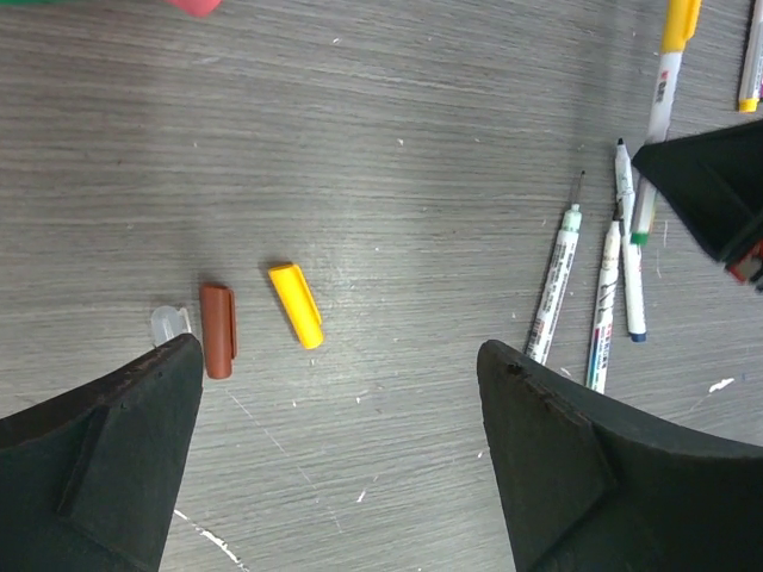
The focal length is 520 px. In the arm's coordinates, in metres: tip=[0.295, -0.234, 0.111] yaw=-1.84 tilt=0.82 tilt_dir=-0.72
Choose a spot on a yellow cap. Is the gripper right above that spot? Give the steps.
Yellow cap: pixel (285, 274)
Going straight down, the gripper lands at: (253, 299)
Gap right in the picture ≈ 0.012 m
Gap up in the picture ≈ 0.012 m
Picture right, in the arm's axes = (cos(yaw), sin(yaw)) = (cos(-1.84), sin(-1.84)) = (-0.266, -0.964)
Picture up, in the arm's axes = (-sin(yaw), cos(yaw)) = (0.964, -0.266)
Move = gap right × picture right + gap up × picture up = 0.012 × (-0.266, -0.964) + 0.012 × (0.964, -0.266) = (0.008, -0.015) m
Target = tip + move = (0.295, -0.234) + (0.008, -0.015) = (0.303, -0.249) m
Length of the move = √(0.008² + (-0.015)²) = 0.017 m
Lined up (within 0.02 m)? 0.017 < 0.02, so yes
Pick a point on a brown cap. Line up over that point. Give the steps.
Brown cap: pixel (215, 294)
Going straight down, the gripper lands at: (253, 299)
Gap right in the picture ≈ -0.019 m
Gap up in the picture ≈ 0.004 m
Picture right, in the arm's axes = (cos(yaw), sin(yaw)) = (cos(-1.84), sin(-1.84)) = (-0.266, -0.964)
Picture up, in the arm's axes = (-sin(yaw), cos(yaw)) = (0.964, -0.266)
Move = gap right × picture right + gap up × picture up = -0.019 × (-0.266, -0.964) + 0.004 × (0.964, -0.266) = (0.009, 0.017) m
Target = tip + move = (0.295, -0.234) + (0.009, 0.017) = (0.304, -0.217) m
Length of the move = √(0.009² + 0.017²) = 0.019 m
Lined up already (within 0.02 m)? 0.019 < 0.02, so yes
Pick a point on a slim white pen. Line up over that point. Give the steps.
Slim white pen: pixel (622, 160)
Going straight down, the gripper lands at: (253, 299)
Gap right in the picture ≈ 0.217 m
Gap up in the picture ≈ 0.068 m
Picture right, in the arm's axes = (cos(yaw), sin(yaw)) = (cos(-1.84), sin(-1.84)) = (-0.266, -0.964)
Picture up, in the arm's axes = (-sin(yaw), cos(yaw)) = (0.964, -0.266)
Move = gap right × picture right + gap up × picture up = 0.217 × (-0.266, -0.964) + 0.068 × (0.964, -0.266) = (0.008, -0.227) m
Target = tip + move = (0.295, -0.234) + (0.008, -0.227) = (0.303, -0.461) m
Length of the move = √(0.008² + (-0.227)²) = 0.227 m
Lined up already (within 0.02 m)? 0.227 ≥ 0.02, so no
